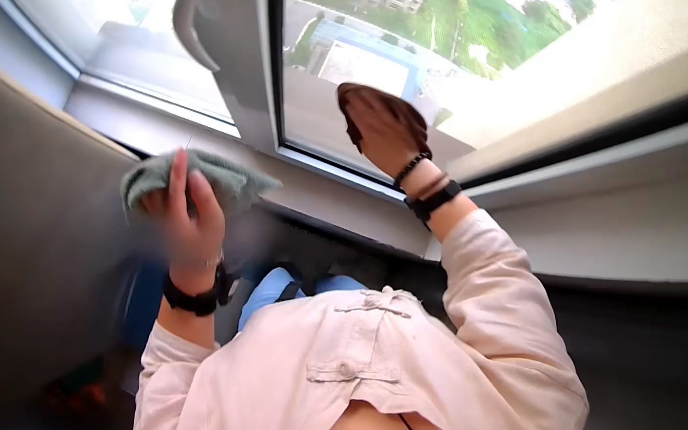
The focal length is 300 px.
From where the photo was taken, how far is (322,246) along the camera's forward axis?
1.208 meters

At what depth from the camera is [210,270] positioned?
297mm

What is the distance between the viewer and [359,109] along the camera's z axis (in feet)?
1.266

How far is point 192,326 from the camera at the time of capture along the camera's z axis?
11.75 inches

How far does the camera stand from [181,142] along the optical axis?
74.7 cm

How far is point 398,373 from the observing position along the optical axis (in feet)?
0.689

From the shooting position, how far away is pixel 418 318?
27.0 centimetres

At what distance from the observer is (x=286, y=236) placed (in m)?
1.200

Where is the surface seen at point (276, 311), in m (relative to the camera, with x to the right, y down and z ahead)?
(-0.067, 0.095, 0.280)

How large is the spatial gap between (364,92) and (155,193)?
0.274 metres

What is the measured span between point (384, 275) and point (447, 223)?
90.8 cm

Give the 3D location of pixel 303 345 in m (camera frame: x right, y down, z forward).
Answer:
(-0.035, 0.110, 0.236)

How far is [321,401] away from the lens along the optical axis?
0.190 meters

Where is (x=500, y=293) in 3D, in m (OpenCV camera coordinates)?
(0.162, 0.084, 0.276)

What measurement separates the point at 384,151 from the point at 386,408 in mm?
321
